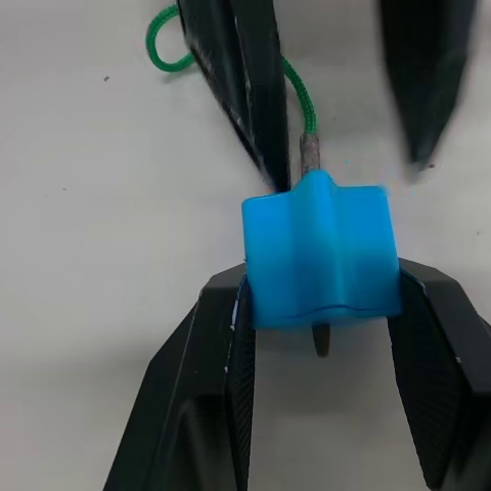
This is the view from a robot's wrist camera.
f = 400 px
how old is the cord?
I can't tell the cord's age from a photo.
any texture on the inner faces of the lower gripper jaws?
Yes, the inner faces have a fine ribbed or gridded texture.
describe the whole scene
Two black gripper jaws at the bottom hold a blue block with a wavy profile over a pale surface. A green cord with a dark stiff tip appears to run through the block, with the tip sticking out below it. Two pointed black fingers reach in from the top, one of them right by the cord.
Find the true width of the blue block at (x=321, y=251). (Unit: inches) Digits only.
1.2
